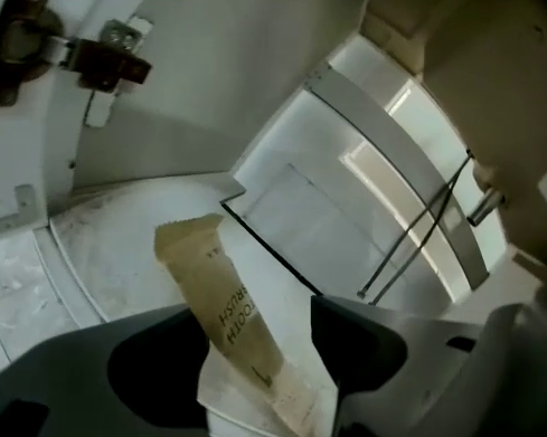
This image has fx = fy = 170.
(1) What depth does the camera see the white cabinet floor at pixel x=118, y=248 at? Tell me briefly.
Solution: Measured from the camera, the white cabinet floor at pixel x=118, y=248 is 0.110 m away.
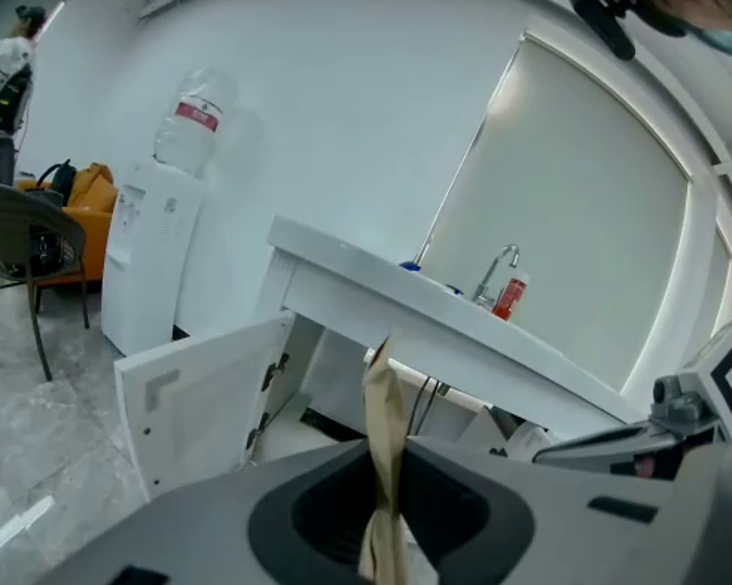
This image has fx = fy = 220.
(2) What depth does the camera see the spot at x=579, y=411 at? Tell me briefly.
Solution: Measured from the camera, the spot at x=579, y=411 is 0.307 m away.
